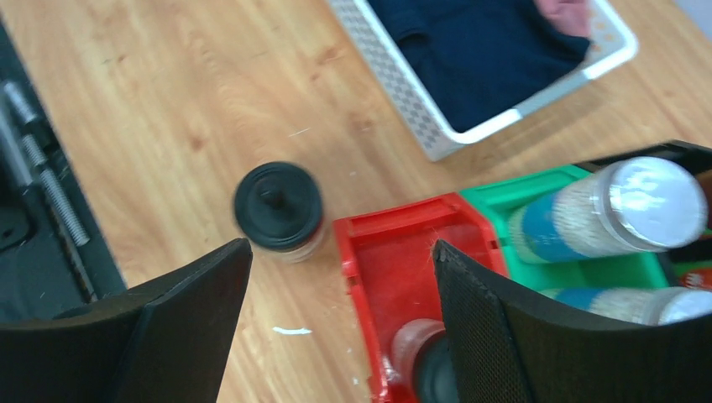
1. Which direction, left or right, aligns the end effector with the navy cloth located at [485, 50]?
Right
2. I need the approach-axis distance from the fingertips to the white basket located at [614, 48].
9.8 in
3. Tell me the distance from the viewpoint to the pink cloth located at [562, 16].
13.0 in
4. how far ahead along the gripper direction is the navy cloth located at [485, 50]
10.1 in
5. sideways offset the white basket located at [614, 48] vs gripper
Right by 10.0 in
6. Do we move right or left to line up with the pink cloth located at [562, 16]?
Right
